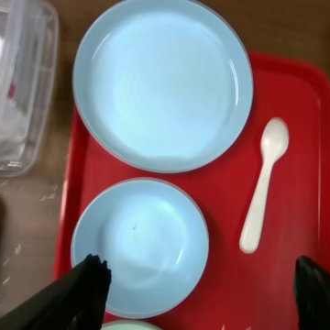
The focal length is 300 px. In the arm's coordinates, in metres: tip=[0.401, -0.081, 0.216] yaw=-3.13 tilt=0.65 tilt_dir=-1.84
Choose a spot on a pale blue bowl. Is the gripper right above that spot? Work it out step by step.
Pale blue bowl: pixel (139, 247)
Going straight down, the gripper lands at: (156, 231)
Error right in the picture ≈ -0.016 m
Error up in the picture ≈ -0.017 m
Picture right, in the arm's axes = (cos(yaw), sin(yaw)) = (cos(-3.13), sin(-3.13)) = (-1.000, -0.012)
Picture up, in the arm's axes = (-sin(yaw), cos(yaw)) = (0.012, -1.000)
Move = error right · picture right + error up · picture up = -0.016 · (-1.000, -0.012) + (-0.017) · (0.012, -1.000) = (0.016, 0.017) m
Goal = tip + move = (0.401, -0.081) + (0.016, 0.017) = (0.417, -0.064) m
Length of the move = √(0.016² + 0.017²) = 0.023 m
Lined up (within 0.02 m)? 0.023 ≥ 0.02, so no
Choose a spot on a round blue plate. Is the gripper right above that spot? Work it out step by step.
Round blue plate: pixel (162, 82)
Going straight down, the gripper lands at: (156, 231)
Error right in the picture ≈ 0.001 m
Error up in the picture ≈ 0.161 m
Picture right, in the arm's axes = (cos(yaw), sin(yaw)) = (cos(-3.13), sin(-3.13)) = (-1.000, -0.012)
Picture up, in the arm's axes = (-sin(yaw), cos(yaw)) = (0.012, -1.000)
Move = error right · picture right + error up · picture up = 0.001 · (-1.000, -0.012) + 0.161 · (0.012, -1.000) = (0.001, -0.161) m
Goal = tip + move = (0.401, -0.081) + (0.001, -0.161) = (0.402, -0.242) m
Length of the move = √(0.001² + (-0.161)²) = 0.161 m
Lined up (within 0.02 m)? 0.161 ≥ 0.02, so no
